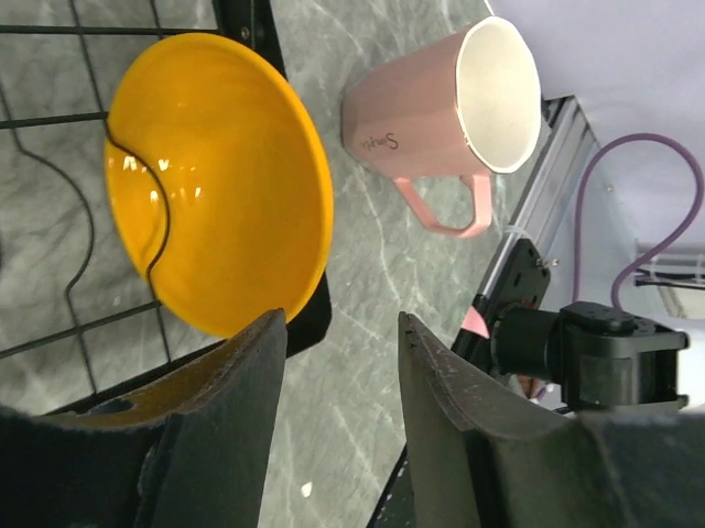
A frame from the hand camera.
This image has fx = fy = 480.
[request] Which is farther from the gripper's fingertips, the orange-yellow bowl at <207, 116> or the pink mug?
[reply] pink mug
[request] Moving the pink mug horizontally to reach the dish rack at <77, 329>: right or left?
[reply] left
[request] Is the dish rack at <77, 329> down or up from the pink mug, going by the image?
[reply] down
